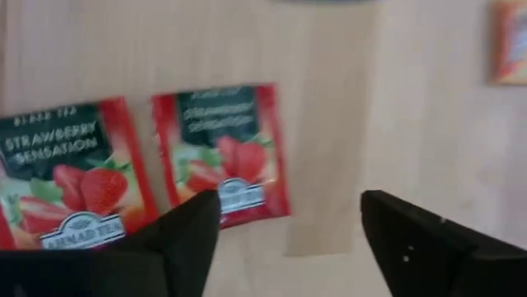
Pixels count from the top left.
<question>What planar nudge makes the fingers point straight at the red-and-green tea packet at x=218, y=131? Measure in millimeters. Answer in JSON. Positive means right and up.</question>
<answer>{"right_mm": -35, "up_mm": 14}</answer>
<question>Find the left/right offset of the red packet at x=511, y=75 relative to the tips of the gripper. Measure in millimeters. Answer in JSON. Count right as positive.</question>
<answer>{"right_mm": 176}</answer>
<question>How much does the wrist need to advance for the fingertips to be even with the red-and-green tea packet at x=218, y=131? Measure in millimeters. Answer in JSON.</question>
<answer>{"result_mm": 39}</answer>
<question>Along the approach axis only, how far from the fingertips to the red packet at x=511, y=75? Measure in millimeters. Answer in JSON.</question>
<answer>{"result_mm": 111}</answer>
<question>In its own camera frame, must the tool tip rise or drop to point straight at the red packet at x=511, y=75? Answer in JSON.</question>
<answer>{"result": "up"}</answer>
